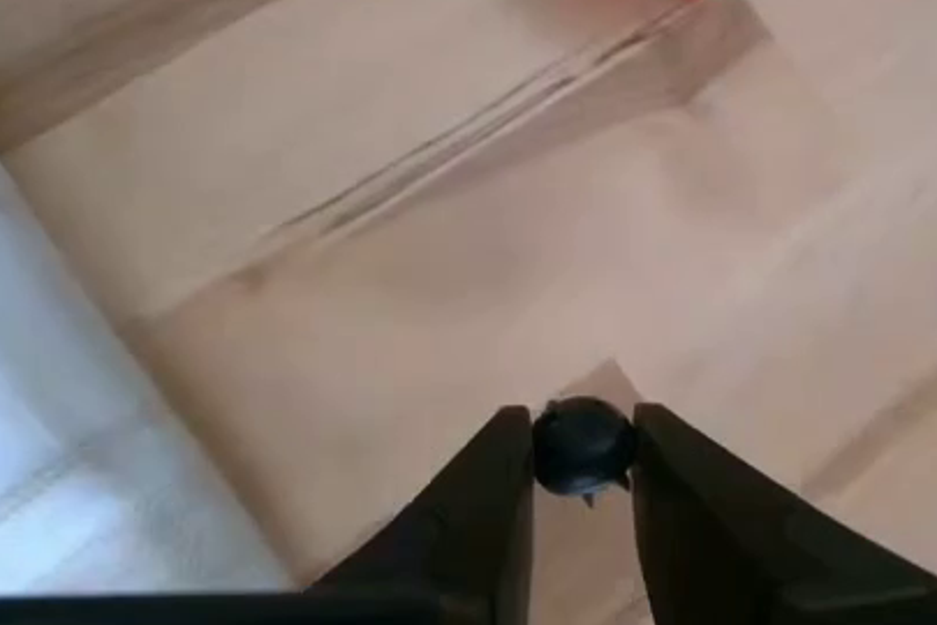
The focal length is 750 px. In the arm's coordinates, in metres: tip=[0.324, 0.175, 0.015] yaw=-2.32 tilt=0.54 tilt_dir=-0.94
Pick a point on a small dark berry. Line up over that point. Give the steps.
Small dark berry: pixel (579, 447)
Spot straight below the gripper: (592, 436)
Offset right in the picture ≈ -0.003 m
Offset up in the picture ≈ -0.001 m
Picture right, in the arm's axes = (cos(yaw), sin(yaw)) = (cos(-2.32), sin(-2.32)) = (-0.681, -0.732)
Picture up, in the arm's axes = (-sin(yaw), cos(yaw)) = (0.732, -0.681)
Move = offset right · picture right + offset up · picture up = -0.003 · (-0.681, -0.732) + (-0.001) · (0.732, -0.681) = (0.001, 0.003) m
New position = tip + move = (0.324, 0.175) + (0.001, 0.003) = (0.325, 0.178) m
Length of the move = √(0.001² + 0.003²) = 0.003 m
Lined up to begin with (within 0.02 m)? 0.003 < 0.02, so yes
